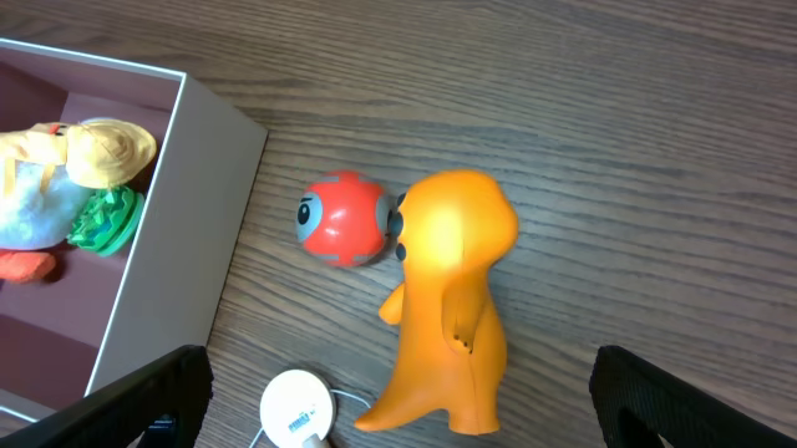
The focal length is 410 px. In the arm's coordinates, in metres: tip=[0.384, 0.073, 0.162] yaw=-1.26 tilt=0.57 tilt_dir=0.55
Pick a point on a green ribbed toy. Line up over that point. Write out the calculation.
Green ribbed toy: at (106, 223)
Going straight down, the gripper lands at: (427, 319)
Offset right in the picture ≈ -0.218 m
Offset up in the picture ≈ 0.054 m
Picture right, in the arm's axes = (cos(yaw), sin(yaw)) = (cos(-1.26), sin(-1.26)) = (0.306, -0.952)
Picture up, in the arm's axes = (-sin(yaw), cos(yaw)) = (0.952, 0.306)
Move = offset right × picture right + offset up × picture up = -0.218 × (0.306, -0.952) + 0.054 × (0.952, 0.306) = (-0.015, 0.224) m
Target = tip + move = (0.384, 0.073) + (-0.015, 0.224) = (0.369, 0.297) m
Length of the move = √((-0.015)² + 0.224²) = 0.225 m
Already lined up (within 0.02 m)? 0.225 ≥ 0.02, so no
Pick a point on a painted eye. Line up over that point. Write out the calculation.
Painted eye: at (311, 207)
Going straight down, the gripper lands at: (427, 319)
Offset right in the picture ≈ -0.065 m
Offset up in the picture ≈ 0.060 m
Picture right, in the arm's axes = (cos(yaw), sin(yaw)) = (cos(-1.26), sin(-1.26)) = (0.306, -0.952)
Picture up, in the arm's axes = (-sin(yaw), cos(yaw)) = (0.952, 0.306)
Move = offset right × picture right + offset up × picture up = -0.065 × (0.306, -0.952) + 0.060 × (0.952, 0.306) = (0.037, 0.080) m
Target = tip + move = (0.384, 0.073) + (0.037, 0.080) = (0.421, 0.153) m
Length of the move = √(0.037² + 0.080²) = 0.088 m
Already lined up (within 0.02 m)? 0.088 ≥ 0.02, so no
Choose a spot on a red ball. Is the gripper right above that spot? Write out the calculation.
Red ball: at (344, 207)
Going straight down, the gripper lands at: (427, 319)
Offset right in the picture ≈ -0.047 m
Offset up in the picture ≈ 0.060 m
Picture right, in the arm's axes = (cos(yaw), sin(yaw)) = (cos(-1.26), sin(-1.26)) = (0.306, -0.952)
Picture up, in the arm's axes = (-sin(yaw), cos(yaw)) = (0.952, 0.306)
Move = offset right × picture right + offset up × picture up = -0.047 × (0.306, -0.952) + 0.060 × (0.952, 0.306) = (0.043, 0.063) m
Target = tip + move = (0.384, 0.073) + (0.043, 0.063) = (0.427, 0.136) m
Length of the move = √(0.043² + 0.063²) = 0.076 m
Lined up (within 0.02 m)? 0.076 ≥ 0.02, so no
